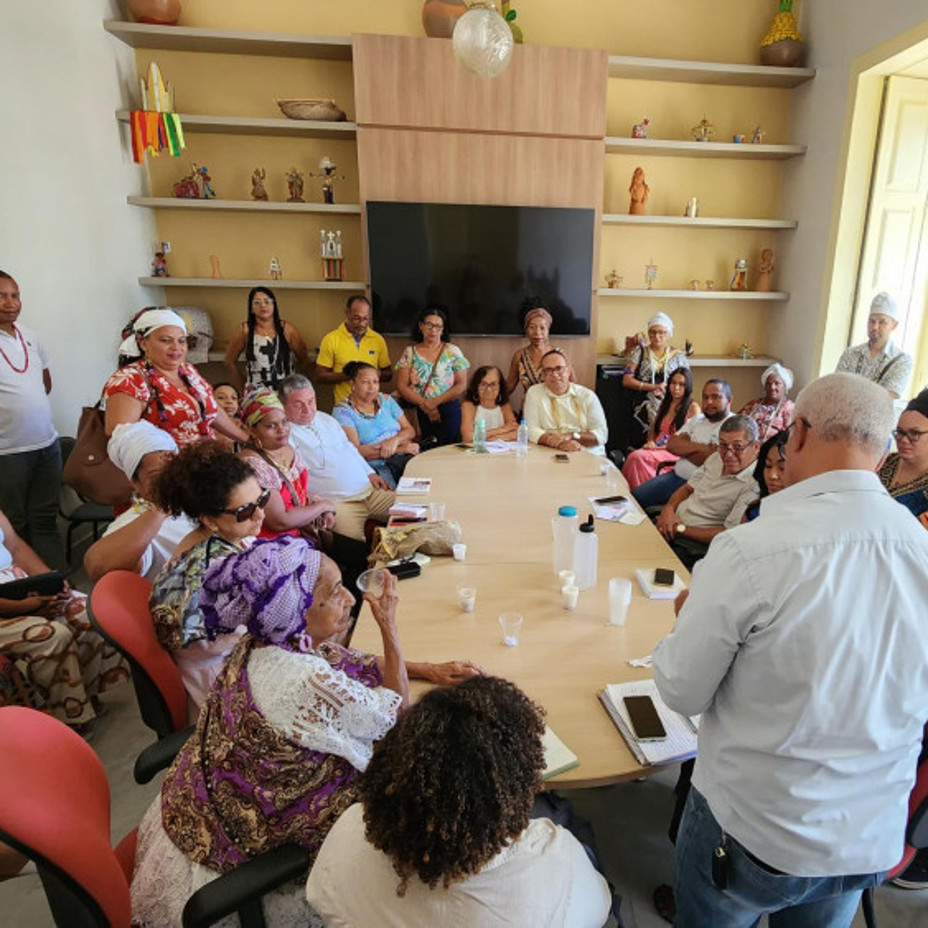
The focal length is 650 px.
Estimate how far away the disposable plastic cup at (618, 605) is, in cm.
183.9
